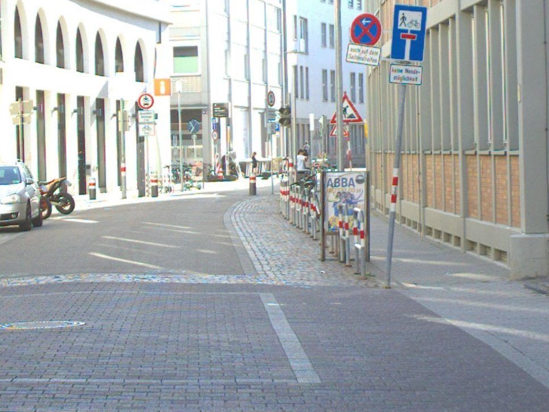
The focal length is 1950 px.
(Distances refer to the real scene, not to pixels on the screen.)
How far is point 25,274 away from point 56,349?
9.90 metres

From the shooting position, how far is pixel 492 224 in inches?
1054

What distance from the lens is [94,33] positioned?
76133 millimetres

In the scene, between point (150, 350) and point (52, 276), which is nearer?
point (150, 350)

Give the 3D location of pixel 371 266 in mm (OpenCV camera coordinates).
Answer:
(1299, 812, 26313)

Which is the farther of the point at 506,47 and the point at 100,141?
the point at 100,141

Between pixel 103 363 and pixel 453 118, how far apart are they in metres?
18.2

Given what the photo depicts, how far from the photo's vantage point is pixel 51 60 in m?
67.7

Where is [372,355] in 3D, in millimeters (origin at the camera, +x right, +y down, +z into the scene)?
(733, 1112, 14707)

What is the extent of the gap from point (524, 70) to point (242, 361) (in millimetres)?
11020

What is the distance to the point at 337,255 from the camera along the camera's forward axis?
2894 centimetres

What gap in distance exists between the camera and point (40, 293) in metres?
21.4

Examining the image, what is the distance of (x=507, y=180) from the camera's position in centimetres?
2562

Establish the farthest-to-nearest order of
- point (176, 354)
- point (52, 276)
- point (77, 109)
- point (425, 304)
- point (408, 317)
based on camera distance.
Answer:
1. point (77, 109)
2. point (52, 276)
3. point (425, 304)
4. point (408, 317)
5. point (176, 354)

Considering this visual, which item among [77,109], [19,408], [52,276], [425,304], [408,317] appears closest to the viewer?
[19,408]

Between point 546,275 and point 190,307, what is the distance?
16.6ft

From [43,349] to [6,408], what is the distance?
324cm

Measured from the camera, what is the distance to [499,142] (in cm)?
2638

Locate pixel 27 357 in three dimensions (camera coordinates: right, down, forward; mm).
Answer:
(-1838, 1114, 14497)

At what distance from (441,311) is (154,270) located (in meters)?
6.71

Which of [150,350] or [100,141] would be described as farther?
[100,141]

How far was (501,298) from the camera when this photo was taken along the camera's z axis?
20320 mm

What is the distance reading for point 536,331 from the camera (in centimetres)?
1673
